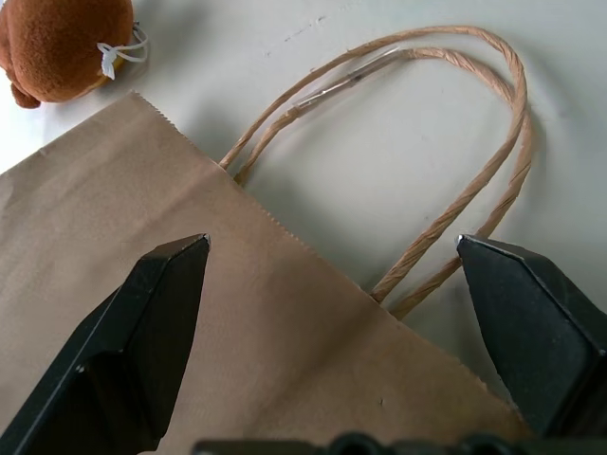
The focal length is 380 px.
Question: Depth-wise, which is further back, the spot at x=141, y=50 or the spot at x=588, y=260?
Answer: the spot at x=141, y=50

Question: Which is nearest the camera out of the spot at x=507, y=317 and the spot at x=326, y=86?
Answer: the spot at x=507, y=317

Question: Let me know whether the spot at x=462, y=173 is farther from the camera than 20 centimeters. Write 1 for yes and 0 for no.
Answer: 0

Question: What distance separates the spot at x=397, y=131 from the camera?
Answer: ~13.0 centimeters

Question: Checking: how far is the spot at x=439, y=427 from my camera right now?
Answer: ~8.4 centimeters

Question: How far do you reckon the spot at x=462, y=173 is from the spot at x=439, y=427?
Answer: ~7.1 centimeters

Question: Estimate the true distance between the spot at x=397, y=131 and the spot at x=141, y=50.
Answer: ~16.0 centimeters

